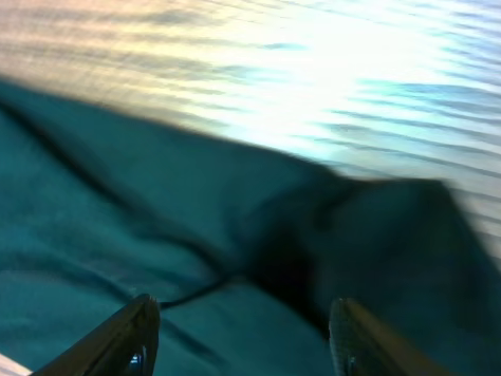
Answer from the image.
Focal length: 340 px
Input: How far is the dark fabric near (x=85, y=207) laterally from where the fingertips are, in metres? Tell me briefly.
Output: Should be 0.108 meters left.
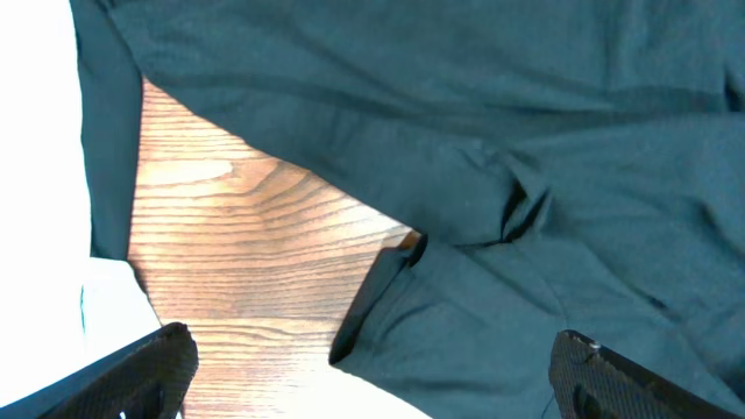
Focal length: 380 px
Input: How far is the dark fabric near (x=107, y=70) laterally from where the fingertips are, in metres? Tell me briefly.
Output: Should be 0.184 meters left.
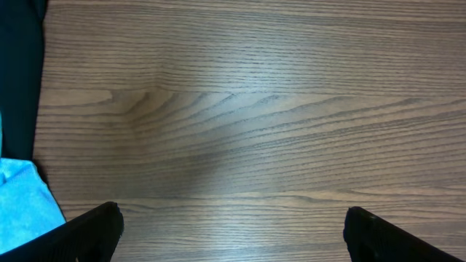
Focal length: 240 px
Input: How far is the dark fabric near (x=22, y=12) laterally from where the fingertips are, in metres? Tell me briefly.
Output: Should be 0.197 meters left.
